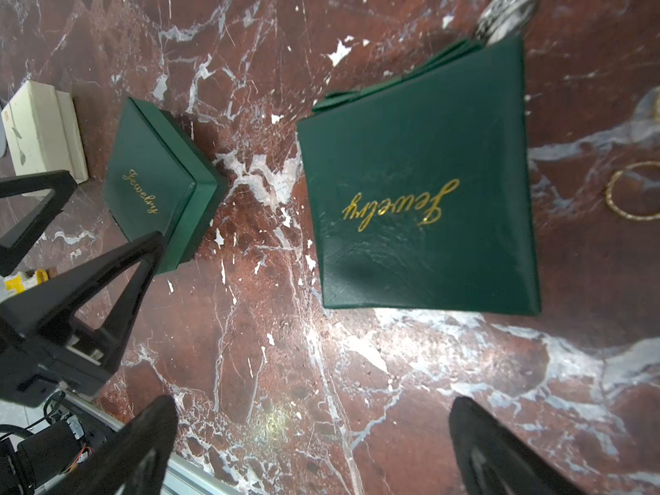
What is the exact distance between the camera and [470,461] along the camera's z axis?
0.288 feet

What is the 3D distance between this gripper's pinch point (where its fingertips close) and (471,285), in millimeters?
70

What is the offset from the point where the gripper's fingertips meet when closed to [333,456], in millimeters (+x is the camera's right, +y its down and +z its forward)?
(8, 85, 100)

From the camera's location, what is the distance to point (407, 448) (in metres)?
0.17

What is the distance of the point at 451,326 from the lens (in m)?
0.15

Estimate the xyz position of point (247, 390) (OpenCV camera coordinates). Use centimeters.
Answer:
(-6.9, 10.9, 22.5)

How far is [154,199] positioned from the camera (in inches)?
7.33

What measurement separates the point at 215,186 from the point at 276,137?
0.05 m

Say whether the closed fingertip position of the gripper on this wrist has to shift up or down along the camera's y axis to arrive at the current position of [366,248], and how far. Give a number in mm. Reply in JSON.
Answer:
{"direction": "up", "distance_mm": 51}

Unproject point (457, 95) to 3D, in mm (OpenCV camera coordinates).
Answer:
(42, -48, 98)

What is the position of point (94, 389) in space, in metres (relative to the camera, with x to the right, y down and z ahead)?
(-0.128, 0.072, 0.142)

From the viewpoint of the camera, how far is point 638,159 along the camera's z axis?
11.1 cm

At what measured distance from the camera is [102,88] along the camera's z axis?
0.25 m

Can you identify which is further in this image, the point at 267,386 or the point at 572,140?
the point at 267,386

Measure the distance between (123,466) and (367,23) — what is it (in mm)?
188

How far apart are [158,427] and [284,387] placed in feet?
0.44

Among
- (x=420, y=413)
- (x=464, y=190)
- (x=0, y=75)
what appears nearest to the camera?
(x=464, y=190)

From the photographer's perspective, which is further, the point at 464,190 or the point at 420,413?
the point at 420,413

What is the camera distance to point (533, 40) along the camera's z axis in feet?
0.39

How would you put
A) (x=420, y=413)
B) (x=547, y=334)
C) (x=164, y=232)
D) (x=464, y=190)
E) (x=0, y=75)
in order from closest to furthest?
(x=464, y=190), (x=547, y=334), (x=420, y=413), (x=164, y=232), (x=0, y=75)

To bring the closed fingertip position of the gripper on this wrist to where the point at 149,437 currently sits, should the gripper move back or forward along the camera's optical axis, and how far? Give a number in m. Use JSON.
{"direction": "back", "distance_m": 0.019}

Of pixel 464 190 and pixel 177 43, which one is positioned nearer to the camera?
pixel 464 190

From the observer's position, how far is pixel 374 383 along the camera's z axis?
173 mm

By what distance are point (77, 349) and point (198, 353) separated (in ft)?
0.42

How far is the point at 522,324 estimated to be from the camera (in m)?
0.13

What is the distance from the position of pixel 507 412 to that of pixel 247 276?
170mm
